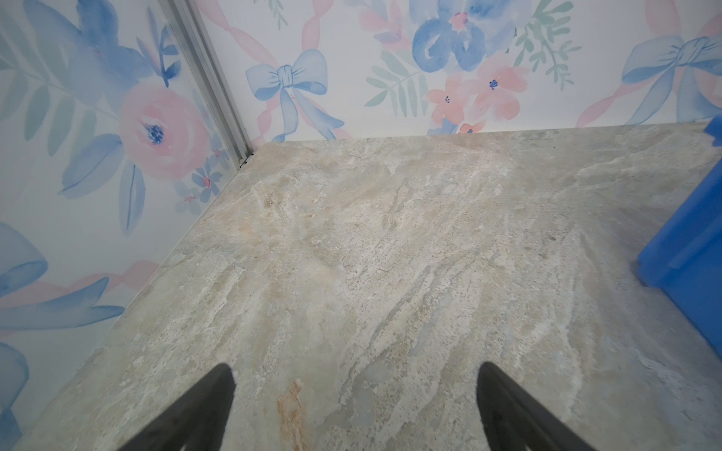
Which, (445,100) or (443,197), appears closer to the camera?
(443,197)

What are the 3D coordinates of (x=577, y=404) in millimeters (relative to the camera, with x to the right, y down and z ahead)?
(138, 102, 157)

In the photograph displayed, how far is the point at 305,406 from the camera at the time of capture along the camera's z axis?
17.9 centimetres

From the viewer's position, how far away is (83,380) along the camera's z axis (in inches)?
8.42

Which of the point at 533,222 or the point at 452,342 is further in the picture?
the point at 533,222

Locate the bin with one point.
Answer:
[687,250]

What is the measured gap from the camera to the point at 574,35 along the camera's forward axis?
347 mm

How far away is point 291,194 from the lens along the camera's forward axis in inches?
14.45

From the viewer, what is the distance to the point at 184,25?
14.58 inches

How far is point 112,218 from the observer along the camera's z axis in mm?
294

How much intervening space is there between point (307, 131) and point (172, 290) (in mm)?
333

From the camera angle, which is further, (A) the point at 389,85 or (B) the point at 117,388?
(A) the point at 389,85

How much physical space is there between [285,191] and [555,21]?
16.91 inches

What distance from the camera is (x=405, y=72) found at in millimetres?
399

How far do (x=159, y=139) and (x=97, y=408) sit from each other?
0.30 metres

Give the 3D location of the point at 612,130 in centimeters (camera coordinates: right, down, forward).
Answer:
(36.5, -13.1, 35.9)

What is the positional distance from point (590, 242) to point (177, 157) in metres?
0.52

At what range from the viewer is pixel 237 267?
28.1cm
